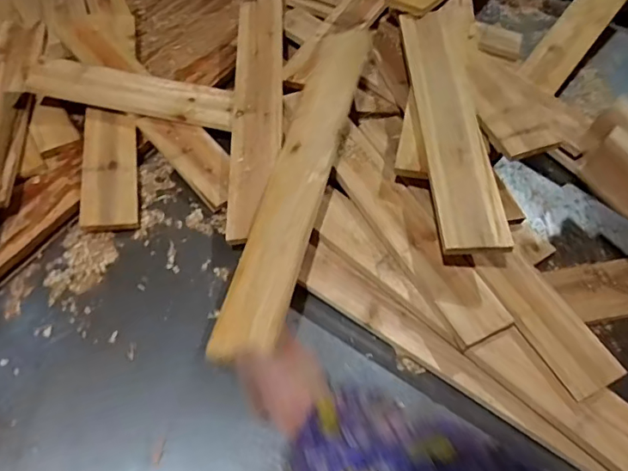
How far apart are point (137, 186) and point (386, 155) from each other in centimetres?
38.2

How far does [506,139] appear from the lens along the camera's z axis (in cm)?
73.2

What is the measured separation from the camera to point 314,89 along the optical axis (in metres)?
0.758

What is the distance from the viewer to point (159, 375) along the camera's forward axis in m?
0.606

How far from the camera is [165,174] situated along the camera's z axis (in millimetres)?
771

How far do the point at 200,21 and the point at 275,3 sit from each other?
0.187 metres

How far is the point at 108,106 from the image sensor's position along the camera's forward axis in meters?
0.778

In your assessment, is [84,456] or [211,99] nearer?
[84,456]

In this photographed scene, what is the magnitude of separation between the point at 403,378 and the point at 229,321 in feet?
0.746

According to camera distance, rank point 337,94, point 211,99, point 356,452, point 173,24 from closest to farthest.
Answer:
1. point 356,452
2. point 337,94
3. point 211,99
4. point 173,24

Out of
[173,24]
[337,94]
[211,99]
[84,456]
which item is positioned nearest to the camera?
[84,456]

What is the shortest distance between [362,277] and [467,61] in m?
0.408

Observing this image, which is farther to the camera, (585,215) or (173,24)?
(173,24)

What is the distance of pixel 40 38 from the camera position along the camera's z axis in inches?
34.29

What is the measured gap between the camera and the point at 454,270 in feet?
2.127

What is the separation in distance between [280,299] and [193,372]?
0.150 m

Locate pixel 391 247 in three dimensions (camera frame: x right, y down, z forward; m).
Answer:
(0.101, 0.017, 0.665)

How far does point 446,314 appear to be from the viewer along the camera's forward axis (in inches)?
24.16

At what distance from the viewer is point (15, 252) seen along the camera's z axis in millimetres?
660

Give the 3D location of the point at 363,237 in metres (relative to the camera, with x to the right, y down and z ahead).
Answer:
(0.067, 0.003, 0.684)

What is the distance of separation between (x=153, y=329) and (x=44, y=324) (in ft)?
0.456

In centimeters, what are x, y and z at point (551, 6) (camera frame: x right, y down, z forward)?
(49.7, -48.2, 107.7)

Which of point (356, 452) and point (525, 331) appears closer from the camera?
point (356, 452)
